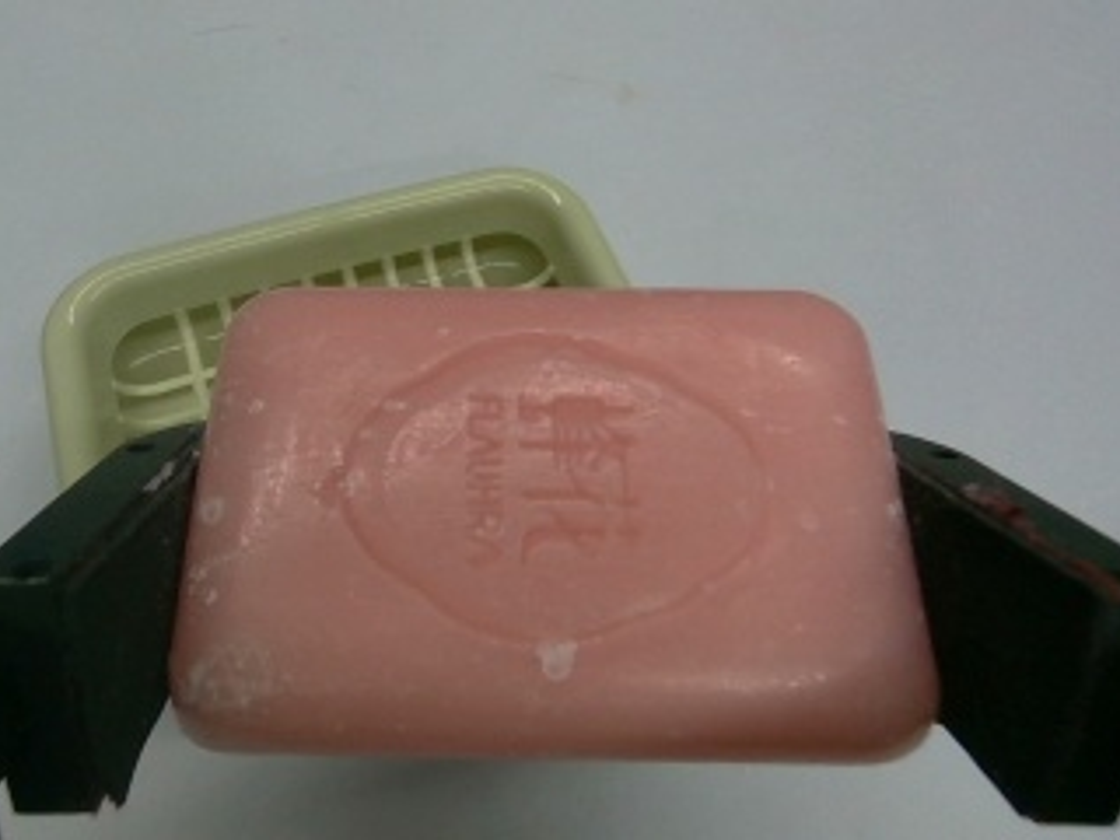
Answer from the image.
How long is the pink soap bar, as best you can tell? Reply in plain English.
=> End to end, the pink soap bar spans about 0.069 metres.
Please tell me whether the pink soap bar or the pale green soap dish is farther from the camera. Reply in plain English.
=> Of the two, the pink soap bar and the pale green soap dish, the farther is the pale green soap dish.
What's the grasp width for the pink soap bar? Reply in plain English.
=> A grasp on the pink soap bar requires a jaw opening of about 0.045 metres.
